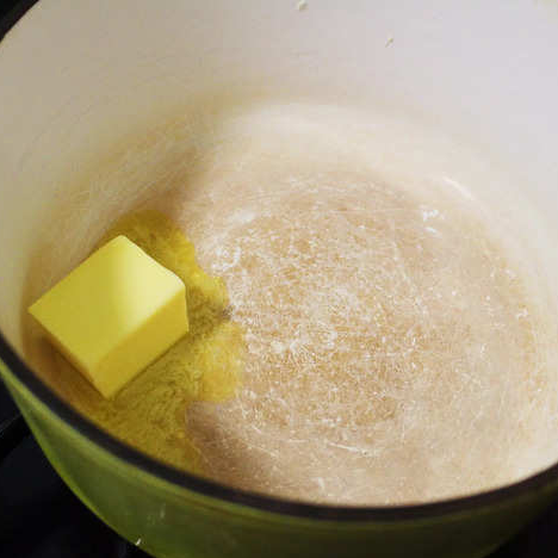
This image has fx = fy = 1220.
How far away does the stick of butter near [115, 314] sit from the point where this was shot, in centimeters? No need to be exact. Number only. 40
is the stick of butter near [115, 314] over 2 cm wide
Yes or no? yes
